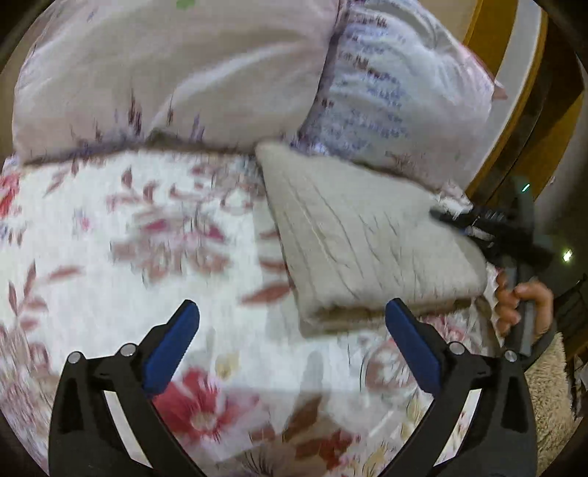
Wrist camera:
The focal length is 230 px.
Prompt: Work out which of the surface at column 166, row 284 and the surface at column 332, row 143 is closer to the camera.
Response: The surface at column 166, row 284.

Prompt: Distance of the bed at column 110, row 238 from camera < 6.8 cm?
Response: No.

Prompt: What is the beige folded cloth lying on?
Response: The floral sheet on the bed.

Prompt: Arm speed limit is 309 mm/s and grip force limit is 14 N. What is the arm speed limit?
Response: 309 mm/s

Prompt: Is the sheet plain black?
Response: No, it's white with a floral print.

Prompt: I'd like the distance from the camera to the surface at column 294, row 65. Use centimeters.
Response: 20.7 cm.

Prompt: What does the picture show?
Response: A folded beige cloth lies on a bed with floral bedding and pillows, with gripper fingers in front and a person's hand holding a dark device at the right.

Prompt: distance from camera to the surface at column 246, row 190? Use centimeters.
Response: 24.2 cm.

